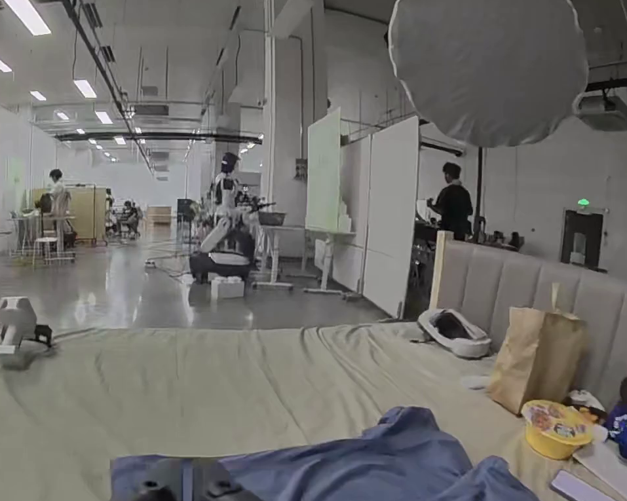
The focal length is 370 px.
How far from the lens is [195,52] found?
7.101m

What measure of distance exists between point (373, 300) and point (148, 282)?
260.1 centimetres

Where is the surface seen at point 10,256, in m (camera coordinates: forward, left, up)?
(4.854, 5.077, 0.056)

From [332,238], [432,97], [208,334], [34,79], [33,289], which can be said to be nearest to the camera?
[208,334]

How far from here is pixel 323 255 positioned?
504.5cm

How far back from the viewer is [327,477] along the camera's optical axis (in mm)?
524

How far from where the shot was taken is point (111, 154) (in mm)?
6401

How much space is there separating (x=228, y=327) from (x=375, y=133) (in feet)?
8.174

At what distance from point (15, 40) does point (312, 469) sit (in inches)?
322.35

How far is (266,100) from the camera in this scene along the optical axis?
6489 millimetres

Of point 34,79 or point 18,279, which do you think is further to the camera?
point 34,79

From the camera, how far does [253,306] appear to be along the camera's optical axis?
11.372 ft

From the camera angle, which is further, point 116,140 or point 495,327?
point 116,140

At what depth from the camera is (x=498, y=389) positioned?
0.856 m

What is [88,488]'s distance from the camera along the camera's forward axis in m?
0.379

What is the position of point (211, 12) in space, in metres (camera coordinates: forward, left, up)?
(6.206, 1.567, 4.673)

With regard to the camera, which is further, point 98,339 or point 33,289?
point 33,289

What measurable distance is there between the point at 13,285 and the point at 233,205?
9.315 feet

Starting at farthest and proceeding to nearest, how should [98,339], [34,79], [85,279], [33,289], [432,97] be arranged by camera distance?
[34,79] > [85,279] > [33,289] > [432,97] > [98,339]

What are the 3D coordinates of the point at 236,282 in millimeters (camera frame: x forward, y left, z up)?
(3747, 779, -326)

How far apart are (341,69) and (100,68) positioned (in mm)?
4692

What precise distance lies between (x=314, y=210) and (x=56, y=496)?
4.684 meters

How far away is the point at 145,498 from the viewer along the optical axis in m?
0.069
